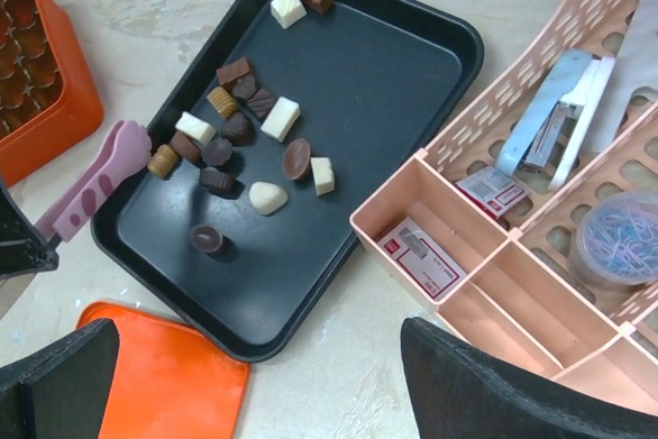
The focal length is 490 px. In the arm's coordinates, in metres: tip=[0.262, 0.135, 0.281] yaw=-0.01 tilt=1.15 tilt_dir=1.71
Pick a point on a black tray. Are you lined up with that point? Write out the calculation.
Black tray: at (374, 62)
Going straight down, the gripper lands at: (368, 366)
Error right in the image ≈ 0.022 m
Error up in the image ≈ 0.273 m
Image right, in the arm's axes = (cos(yaw), sin(yaw)) = (cos(-0.01), sin(-0.01)) = (1.000, -0.010)
Image up, in the arm's axes = (-sin(yaw), cos(yaw)) = (0.010, 1.000)
Move = error right × image right + error up × image up = 0.022 × (1.000, -0.010) + 0.273 × (0.010, 1.000) = (0.025, 0.273) m
Target = tip + move = (0.262, 0.135) + (0.025, 0.273) = (0.287, 0.408) m
Length of the move = √(0.025² + 0.273²) = 0.274 m
Lined up (within 0.02 m)? 0.274 ≥ 0.02, so no
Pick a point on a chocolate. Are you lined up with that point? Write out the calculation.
Chocolate: at (298, 148)
Going straight down, the gripper lands at: (368, 366)
Error right in the image ≈ -0.046 m
Error up in the image ≈ 0.188 m
Image right, in the arm's axes = (cos(yaw), sin(yaw)) = (cos(-0.01), sin(-0.01)) = (1.000, -0.010)
Image up, in the arm's axes = (-sin(yaw), cos(yaw)) = (0.010, 1.000)
Move = error right × image right + error up × image up = -0.046 × (1.000, -0.010) + 0.188 × (0.010, 1.000) = (-0.044, 0.188) m
Target = tip + move = (0.262, 0.135) + (-0.044, 0.188) = (0.218, 0.323) m
Length of the move = √((-0.044)² + 0.188²) = 0.193 m
Lined up (within 0.02 m)? 0.193 ≥ 0.02, so no
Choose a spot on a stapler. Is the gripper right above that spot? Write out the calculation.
Stapler: at (566, 100)
Going straight down, the gripper lands at: (368, 366)
Error right in the image ≈ 0.161 m
Error up in the image ≈ 0.189 m
Image right, in the arm's axes = (cos(yaw), sin(yaw)) = (cos(-0.01), sin(-0.01)) = (1.000, -0.010)
Image up, in the arm's axes = (-sin(yaw), cos(yaw)) = (0.010, 1.000)
Move = error right × image right + error up × image up = 0.161 × (1.000, -0.010) + 0.189 × (0.010, 1.000) = (0.163, 0.187) m
Target = tip + move = (0.262, 0.135) + (0.163, 0.187) = (0.425, 0.322) m
Length of the move = √(0.163² + 0.187²) = 0.248 m
Lined up (within 0.02 m)? 0.248 ≥ 0.02, so no
